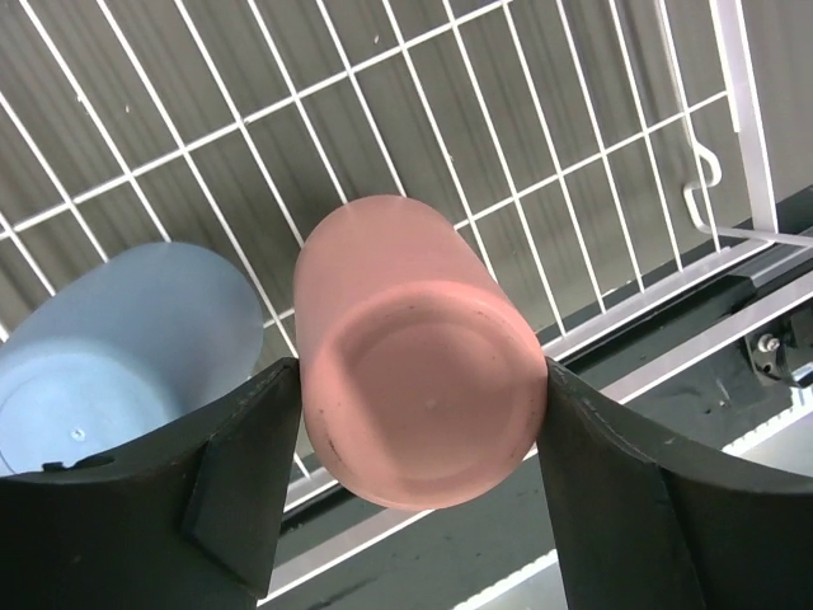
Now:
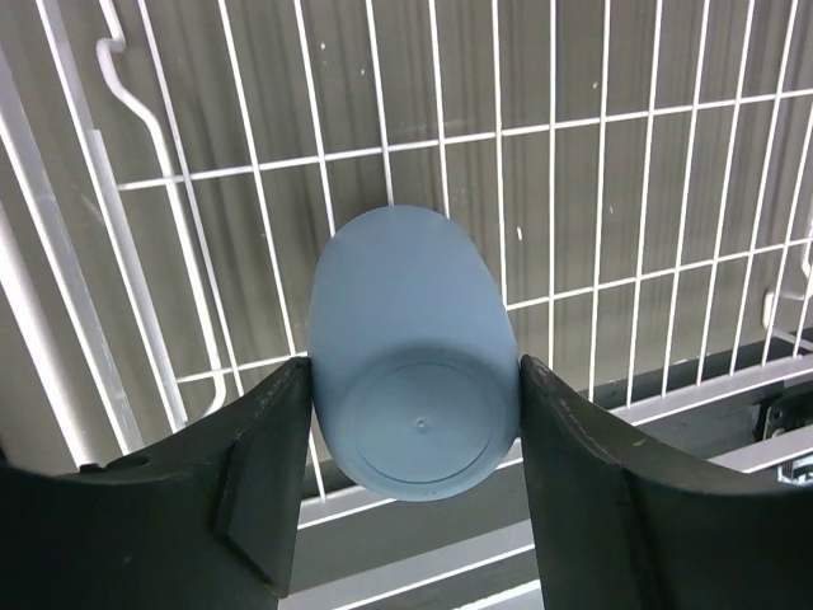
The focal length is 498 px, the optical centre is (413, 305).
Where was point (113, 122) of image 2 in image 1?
out of view
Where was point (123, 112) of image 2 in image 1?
out of view
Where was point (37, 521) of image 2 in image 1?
on the gripper
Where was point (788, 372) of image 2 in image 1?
[710, 271]
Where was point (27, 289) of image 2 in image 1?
out of view
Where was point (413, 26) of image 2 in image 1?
[158, 50]
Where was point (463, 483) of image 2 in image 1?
moved
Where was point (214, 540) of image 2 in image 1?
on the gripper
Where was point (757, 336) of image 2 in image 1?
[693, 240]
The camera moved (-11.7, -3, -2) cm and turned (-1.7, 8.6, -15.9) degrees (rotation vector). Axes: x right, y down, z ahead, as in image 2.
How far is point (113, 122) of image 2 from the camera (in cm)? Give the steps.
Same point in image 1: out of view, so can't triangulate
Depth by eye ≈ 21.4 cm
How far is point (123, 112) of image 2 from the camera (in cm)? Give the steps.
Same point in image 1: out of view, so can't triangulate
Depth by eye ≈ 21.4 cm
